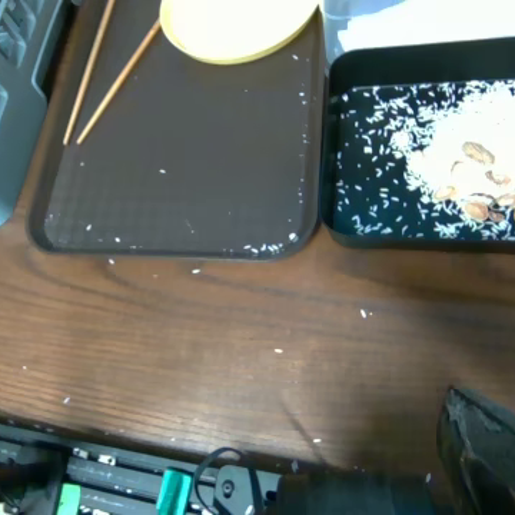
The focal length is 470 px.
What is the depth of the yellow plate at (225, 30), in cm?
52.9
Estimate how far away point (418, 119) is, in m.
0.41
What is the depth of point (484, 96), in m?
0.40
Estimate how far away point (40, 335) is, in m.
0.45
